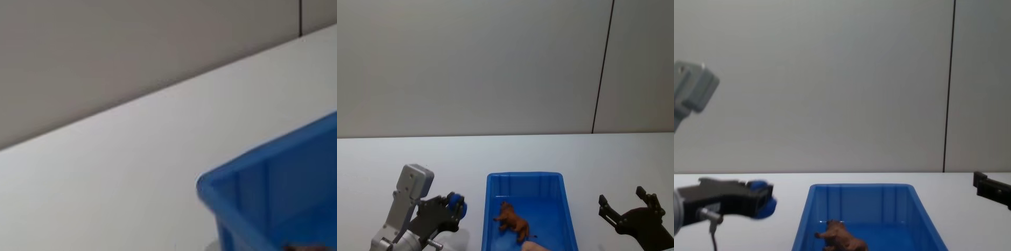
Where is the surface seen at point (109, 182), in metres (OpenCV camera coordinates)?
(-0.053, 0.052, 0.411)

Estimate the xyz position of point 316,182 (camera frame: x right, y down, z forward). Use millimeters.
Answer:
(108, 42, 330)

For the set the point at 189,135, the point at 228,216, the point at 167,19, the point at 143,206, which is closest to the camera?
the point at 228,216

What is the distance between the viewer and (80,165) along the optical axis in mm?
440

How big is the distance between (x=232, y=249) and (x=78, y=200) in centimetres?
16.0

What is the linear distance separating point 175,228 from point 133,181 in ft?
0.237

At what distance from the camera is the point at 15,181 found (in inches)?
16.98

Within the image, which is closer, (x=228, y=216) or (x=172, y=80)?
(x=228, y=216)

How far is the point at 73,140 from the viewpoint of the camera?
0.480 meters

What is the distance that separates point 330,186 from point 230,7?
297mm

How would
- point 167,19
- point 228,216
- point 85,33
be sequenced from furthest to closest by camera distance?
1. point 167,19
2. point 85,33
3. point 228,216

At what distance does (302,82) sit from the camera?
0.520 metres

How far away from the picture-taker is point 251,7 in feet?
1.899

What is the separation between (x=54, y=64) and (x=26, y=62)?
0.029m

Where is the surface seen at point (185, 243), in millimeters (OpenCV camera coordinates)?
(13, 88, 339)

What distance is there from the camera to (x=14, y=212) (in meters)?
0.395

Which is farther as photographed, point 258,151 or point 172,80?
point 172,80

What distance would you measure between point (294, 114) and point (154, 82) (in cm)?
17.5

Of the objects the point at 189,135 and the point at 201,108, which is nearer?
the point at 189,135

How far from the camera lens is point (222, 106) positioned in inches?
19.62

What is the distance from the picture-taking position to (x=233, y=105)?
49.8 cm

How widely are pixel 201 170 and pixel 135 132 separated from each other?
9.8cm

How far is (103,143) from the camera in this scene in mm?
469
